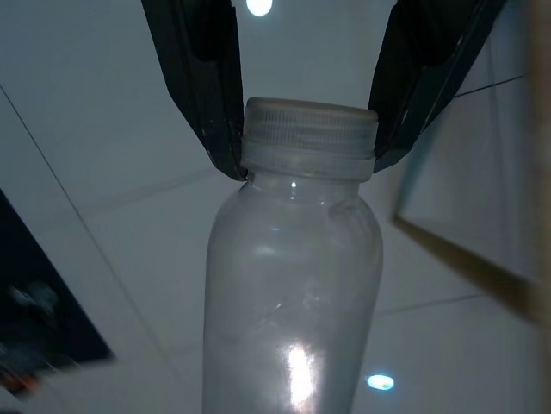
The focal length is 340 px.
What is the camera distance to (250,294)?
98mm

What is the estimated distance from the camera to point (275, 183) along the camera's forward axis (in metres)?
0.085

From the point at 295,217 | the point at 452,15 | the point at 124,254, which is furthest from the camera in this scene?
the point at 124,254

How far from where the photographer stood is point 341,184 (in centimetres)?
8.6

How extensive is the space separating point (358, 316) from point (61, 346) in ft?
3.931

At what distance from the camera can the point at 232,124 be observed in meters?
0.080

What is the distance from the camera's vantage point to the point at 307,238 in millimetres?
91

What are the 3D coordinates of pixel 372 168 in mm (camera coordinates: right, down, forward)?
(25, -11, 88)

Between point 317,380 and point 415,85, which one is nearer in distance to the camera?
point 415,85

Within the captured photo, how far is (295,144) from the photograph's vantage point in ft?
0.261

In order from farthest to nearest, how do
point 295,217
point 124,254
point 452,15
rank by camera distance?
point 124,254 > point 295,217 > point 452,15

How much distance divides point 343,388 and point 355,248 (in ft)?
0.159

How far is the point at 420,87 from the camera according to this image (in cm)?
7.1

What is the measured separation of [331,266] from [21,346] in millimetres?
1296

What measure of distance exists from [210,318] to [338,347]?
1.62 inches

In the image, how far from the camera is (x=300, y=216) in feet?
0.293

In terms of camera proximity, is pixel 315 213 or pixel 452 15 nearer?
pixel 452 15

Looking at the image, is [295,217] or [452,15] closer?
[452,15]

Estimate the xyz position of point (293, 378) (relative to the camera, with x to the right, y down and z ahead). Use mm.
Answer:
(5, 50, 103)

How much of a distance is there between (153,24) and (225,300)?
74mm

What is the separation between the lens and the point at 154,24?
63mm

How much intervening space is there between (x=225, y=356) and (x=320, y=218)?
54mm

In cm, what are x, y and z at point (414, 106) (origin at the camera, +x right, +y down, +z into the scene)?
(3.0, -2.3, 7.4)
